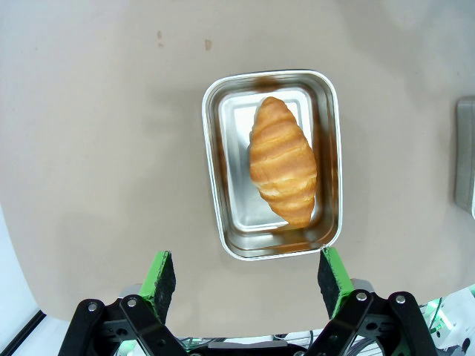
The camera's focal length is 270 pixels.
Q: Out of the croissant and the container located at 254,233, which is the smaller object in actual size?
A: the croissant
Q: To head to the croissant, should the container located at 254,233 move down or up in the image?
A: up
